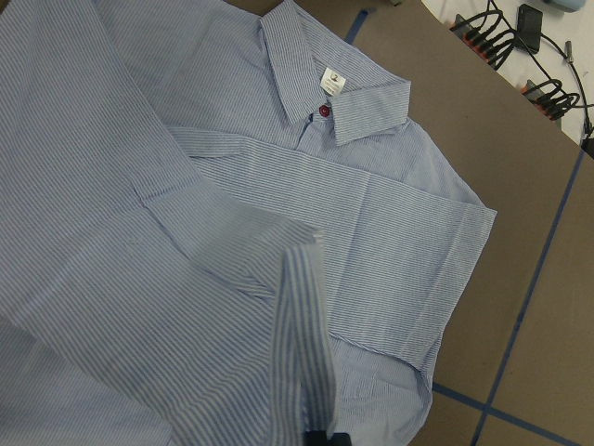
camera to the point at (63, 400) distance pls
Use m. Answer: Roughly 0.358 metres
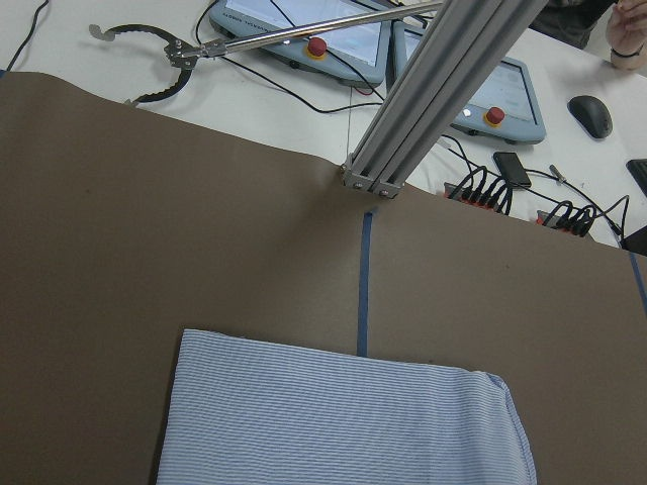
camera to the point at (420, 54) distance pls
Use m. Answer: Roughly 0.406 metres
